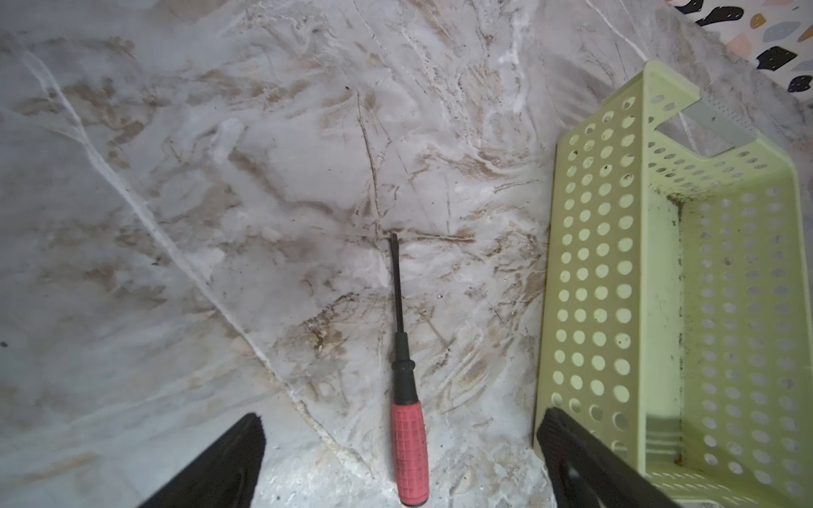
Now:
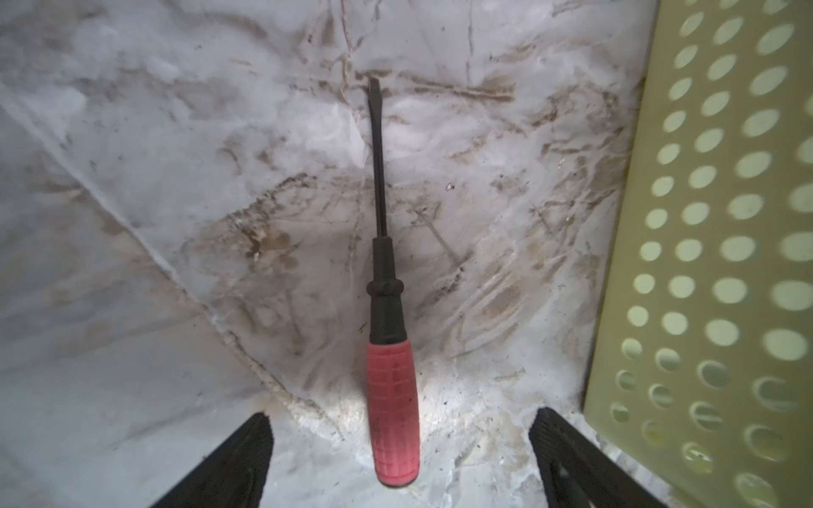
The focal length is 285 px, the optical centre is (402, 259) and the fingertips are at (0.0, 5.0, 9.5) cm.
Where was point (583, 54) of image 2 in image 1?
[513, 213]
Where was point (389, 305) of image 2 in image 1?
[408, 376]
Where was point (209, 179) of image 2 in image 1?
[294, 299]
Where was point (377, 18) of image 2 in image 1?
[395, 199]
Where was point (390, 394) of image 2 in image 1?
[410, 438]
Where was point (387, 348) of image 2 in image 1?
[406, 405]
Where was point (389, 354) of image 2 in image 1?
[408, 409]
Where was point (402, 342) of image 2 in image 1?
[416, 401]
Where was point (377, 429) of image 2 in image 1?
[401, 465]
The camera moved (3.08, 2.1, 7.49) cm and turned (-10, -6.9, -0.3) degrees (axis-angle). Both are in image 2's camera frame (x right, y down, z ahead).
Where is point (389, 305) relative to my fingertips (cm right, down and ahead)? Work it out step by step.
Same point in image 1: (408, 376)
Lens distortion: small
Without the rotation = (408, 376) rotated by (10, 6.9, 0.3) degrees = (441, 322)
Disparity in x = 441 − 389 = 52 px
Pixels from centre = 441 − 402 = 39 px
Depth = (focal length × move right − pixels from centre × move ahead) ÷ disparity = (285 × 3.08 − 39 × 7.49) ÷ 52 = (877.8 − 292.11) ÷ 52 = 585.69 ÷ 52 = 11.3 cm
Right of the camera = (x − centre x) × depth ÷ focal length = (389 − 402) × 11.3 ÷ 285 = -0.5 cm
Down from the camera = (y − centre y) × depth ÷ focal length = (305 − 259) × 11.3 ÷ 285 = 1.8 cm
From the fingertips = (right, down, depth) − fingertips = (-0.5, 1.8, 11.3) − (0.0, 5.0, 9.5) = (-0.5, -3.2, 1.8) cm
Would the fingertips close on that exact spot? no
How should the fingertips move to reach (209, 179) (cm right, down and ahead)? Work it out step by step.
Same point in image 1: (294, 299)
Lens distortion: small
Without the rotation = (294, 299) rotated by (10, 6.9, 0.3) degrees = (332, 248)
Disparity in x = 332 − 209 = 123 px
Pixels from centre = 332 − 402 = -70 px
Depth = (focal length × move right − pixels from centre × move ahead) ÷ disparity = (285 × 3.08 − (-70) × 7.49) ÷ 123 = (877.8 − (-524.3)) ÷ 123 = 1402.1 ÷ 123 = 11.4 cm
Right of the camera ≈ -7.7 cm
Down from the camera ≈ -3.0 cm
From the fingertips = (right, down, depth) − fingertips = (-7.7, -3.0, 11.4) − (0.0, 5.0, 9.5) = (-7.7, -8.0, 1.9) cm
Would the fingertips close on that exact spot? no
